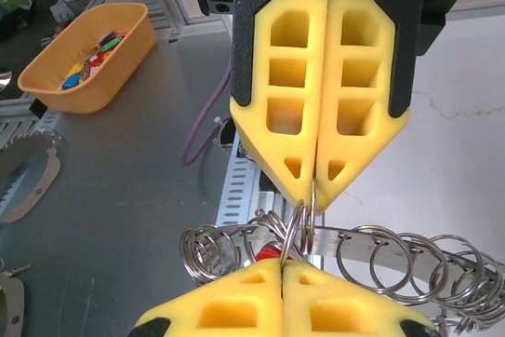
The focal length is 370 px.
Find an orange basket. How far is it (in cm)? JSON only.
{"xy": [44, 76], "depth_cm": 65.1}
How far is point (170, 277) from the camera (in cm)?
40.7
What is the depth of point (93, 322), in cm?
39.3
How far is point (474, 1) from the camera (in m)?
0.658
